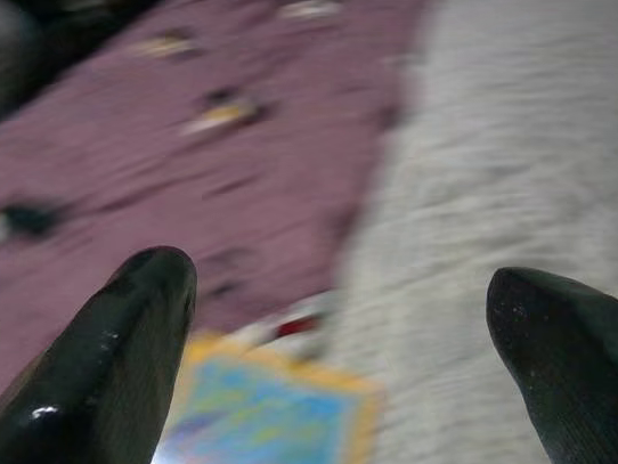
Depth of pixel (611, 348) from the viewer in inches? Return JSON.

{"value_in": 2.5}

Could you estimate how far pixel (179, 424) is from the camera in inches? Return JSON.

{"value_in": 13.9}

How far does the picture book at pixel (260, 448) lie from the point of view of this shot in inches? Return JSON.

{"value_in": 13.4}

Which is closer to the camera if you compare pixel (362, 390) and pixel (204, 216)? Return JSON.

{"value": "pixel (362, 390)"}

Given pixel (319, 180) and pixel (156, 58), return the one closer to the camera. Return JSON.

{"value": "pixel (319, 180)"}

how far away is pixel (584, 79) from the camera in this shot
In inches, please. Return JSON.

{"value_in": 31.4}

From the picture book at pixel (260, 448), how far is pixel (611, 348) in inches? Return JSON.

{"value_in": 12.7}

